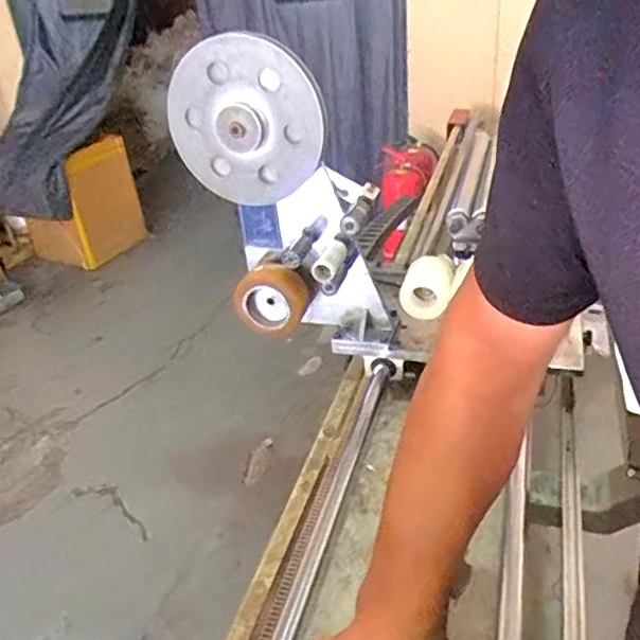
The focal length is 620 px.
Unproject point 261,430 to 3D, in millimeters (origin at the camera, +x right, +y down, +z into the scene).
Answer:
(-203, 382, 2155)

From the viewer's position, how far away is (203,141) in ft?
2.92

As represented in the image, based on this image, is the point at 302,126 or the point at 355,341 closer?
the point at 302,126

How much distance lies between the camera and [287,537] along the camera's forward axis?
82.4 cm

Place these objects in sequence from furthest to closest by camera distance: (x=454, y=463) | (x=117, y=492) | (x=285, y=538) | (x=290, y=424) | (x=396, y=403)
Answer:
(x=290, y=424)
(x=117, y=492)
(x=396, y=403)
(x=285, y=538)
(x=454, y=463)

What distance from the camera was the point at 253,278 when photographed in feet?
3.28

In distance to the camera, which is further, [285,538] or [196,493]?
[196,493]

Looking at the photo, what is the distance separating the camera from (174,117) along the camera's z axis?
2.845ft

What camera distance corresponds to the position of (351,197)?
944mm

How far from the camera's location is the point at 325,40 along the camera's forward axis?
8.168 ft

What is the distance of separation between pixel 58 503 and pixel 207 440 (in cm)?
48.8

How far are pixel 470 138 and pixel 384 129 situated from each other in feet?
2.42

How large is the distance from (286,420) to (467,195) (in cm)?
117.3

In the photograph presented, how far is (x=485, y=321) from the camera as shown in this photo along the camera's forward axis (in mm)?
466

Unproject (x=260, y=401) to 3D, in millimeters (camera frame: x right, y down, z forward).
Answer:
(-212, 287, 2214)

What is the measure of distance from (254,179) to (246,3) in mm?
1756

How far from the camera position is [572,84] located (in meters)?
0.29

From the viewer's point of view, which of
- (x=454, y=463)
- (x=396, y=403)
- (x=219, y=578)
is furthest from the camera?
(x=219, y=578)

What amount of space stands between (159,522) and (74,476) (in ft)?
1.03

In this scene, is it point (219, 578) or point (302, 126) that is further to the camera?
point (219, 578)

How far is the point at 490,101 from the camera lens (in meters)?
2.50

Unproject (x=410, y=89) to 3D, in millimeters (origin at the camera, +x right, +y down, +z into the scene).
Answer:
(373, -950, 2573)

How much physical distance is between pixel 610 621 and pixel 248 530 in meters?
1.45
